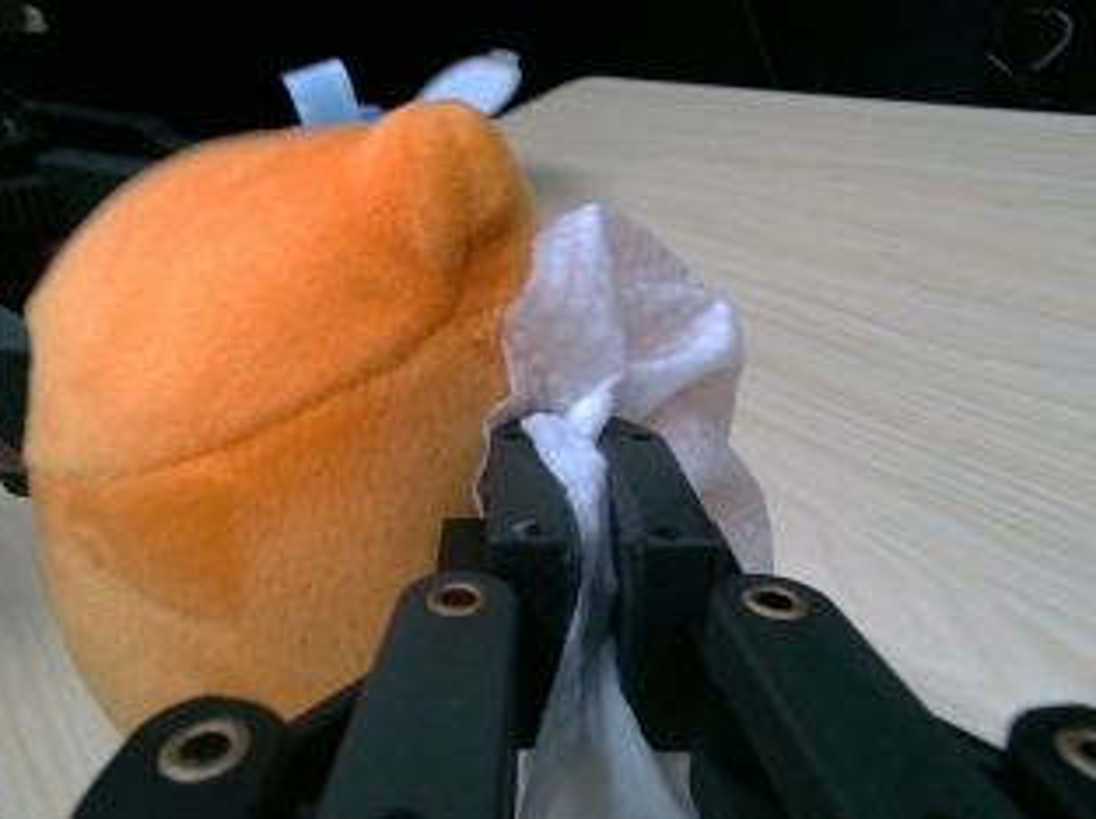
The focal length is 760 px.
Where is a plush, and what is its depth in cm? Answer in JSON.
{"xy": [274, 295], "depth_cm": 11.9}
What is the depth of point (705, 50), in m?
1.416
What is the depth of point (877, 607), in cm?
22.5
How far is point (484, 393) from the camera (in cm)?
11.3
